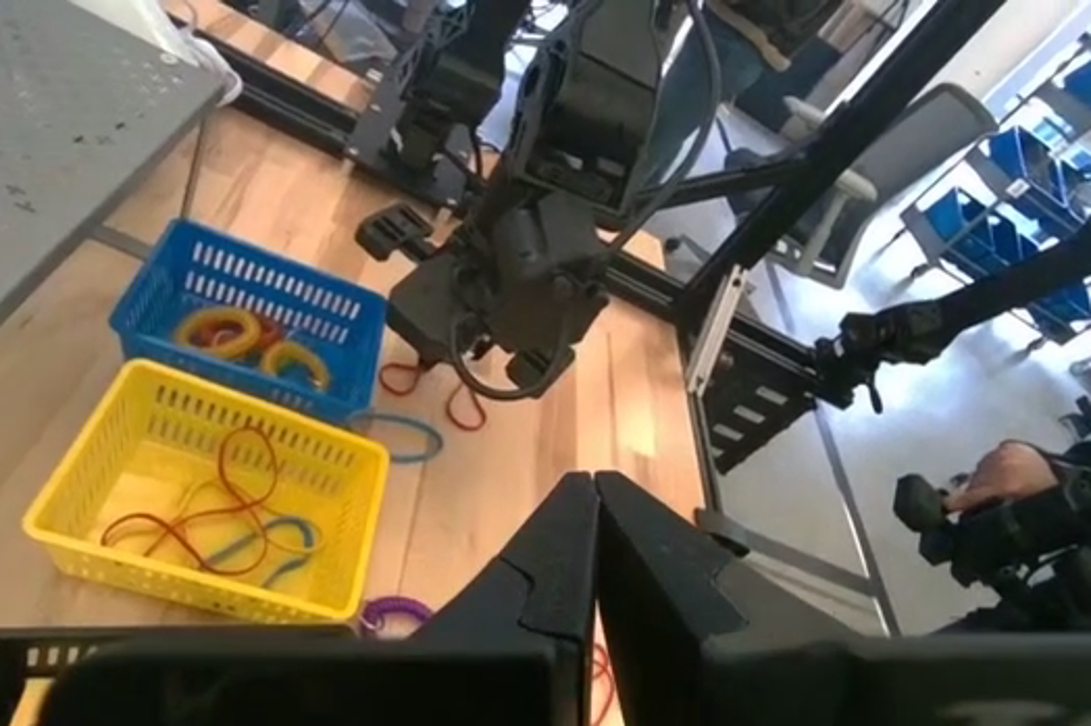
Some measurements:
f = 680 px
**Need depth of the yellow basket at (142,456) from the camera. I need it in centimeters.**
38.9 centimeters

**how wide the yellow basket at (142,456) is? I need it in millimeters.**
152 millimeters

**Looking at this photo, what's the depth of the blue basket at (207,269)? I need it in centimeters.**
46.9 centimeters

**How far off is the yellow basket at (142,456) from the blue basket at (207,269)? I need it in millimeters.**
146 millimeters

